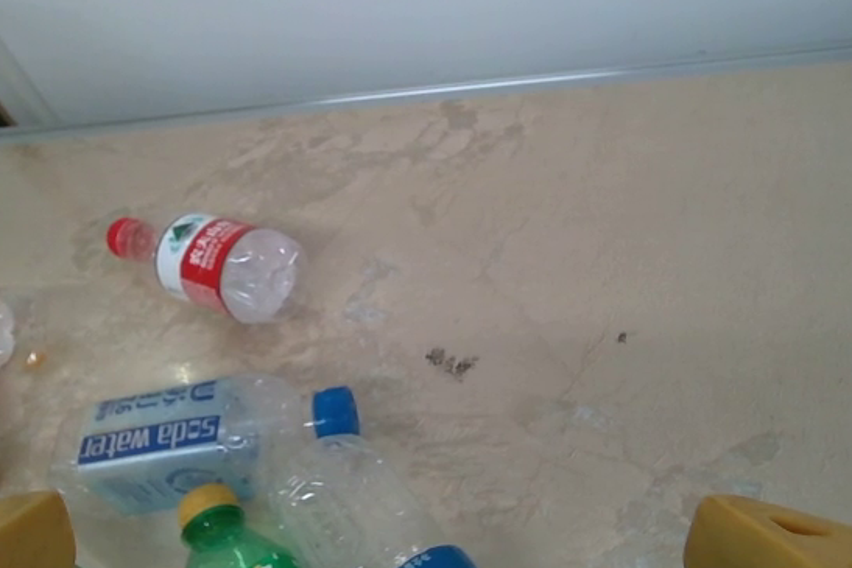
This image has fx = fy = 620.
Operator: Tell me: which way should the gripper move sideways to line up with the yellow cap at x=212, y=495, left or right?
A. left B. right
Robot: A
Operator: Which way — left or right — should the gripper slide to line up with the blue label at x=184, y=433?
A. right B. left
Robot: B
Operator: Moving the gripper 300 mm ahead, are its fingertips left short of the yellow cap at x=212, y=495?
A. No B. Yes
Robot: A
